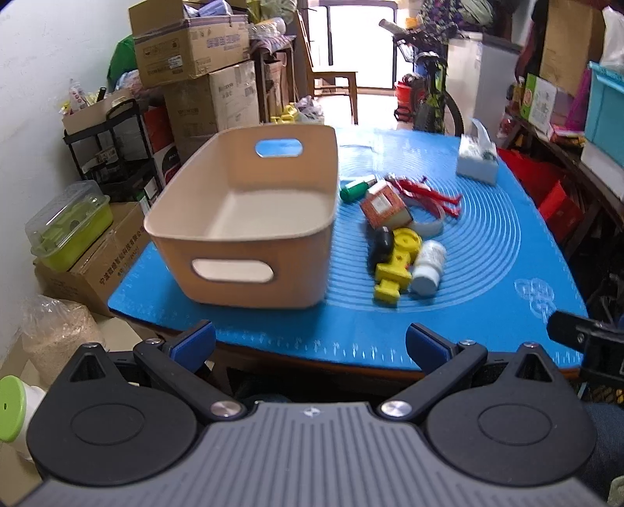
How far apart are point column 290, row 162 and point column 364, row 315 in real space, point to point? I need it in cm. Answer in a sentence.
Answer: It's about 29.9 cm.
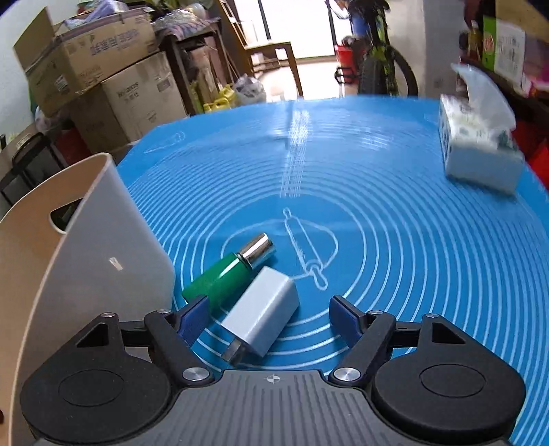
How far apart are point column 417, row 396 and point column 442, row 225 in real space, point to point? I need it in cm. Answer in a sentence.
Answer: It's about 18.5 cm.
